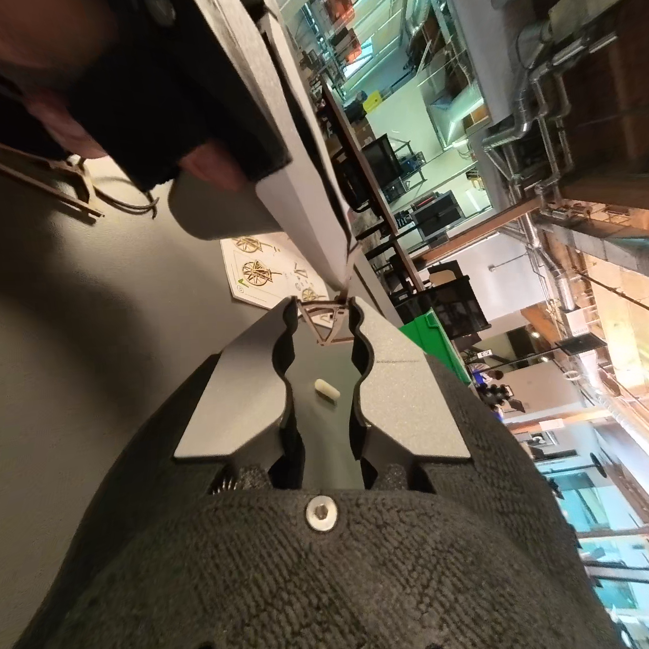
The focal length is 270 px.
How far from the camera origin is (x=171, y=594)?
0.04 meters

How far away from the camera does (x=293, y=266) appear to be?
0.29m

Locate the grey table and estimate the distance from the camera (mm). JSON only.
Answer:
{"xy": [105, 315], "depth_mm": 115}

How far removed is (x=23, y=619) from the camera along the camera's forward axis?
69 mm

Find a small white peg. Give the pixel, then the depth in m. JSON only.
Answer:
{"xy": [326, 387], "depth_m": 0.232}

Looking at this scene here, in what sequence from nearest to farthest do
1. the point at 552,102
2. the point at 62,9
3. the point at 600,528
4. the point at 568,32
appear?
the point at 62,9 → the point at 568,32 → the point at 552,102 → the point at 600,528

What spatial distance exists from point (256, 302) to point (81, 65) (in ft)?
0.48

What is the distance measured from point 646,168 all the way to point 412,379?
4.90 m

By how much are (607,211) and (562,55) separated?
6.885ft

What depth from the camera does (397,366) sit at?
0.09m

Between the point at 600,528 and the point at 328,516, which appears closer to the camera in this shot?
the point at 328,516

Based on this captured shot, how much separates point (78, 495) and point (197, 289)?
0.356 feet

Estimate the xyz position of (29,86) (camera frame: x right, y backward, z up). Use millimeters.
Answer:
(-89, -83, 72)

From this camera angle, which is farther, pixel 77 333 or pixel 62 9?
pixel 77 333

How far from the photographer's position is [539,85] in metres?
3.41

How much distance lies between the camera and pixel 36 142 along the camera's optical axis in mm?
108

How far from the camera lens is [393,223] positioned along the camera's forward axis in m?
2.15

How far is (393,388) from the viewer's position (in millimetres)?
81

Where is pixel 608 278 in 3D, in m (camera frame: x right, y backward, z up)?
(4.533, -4.350, 0.737)
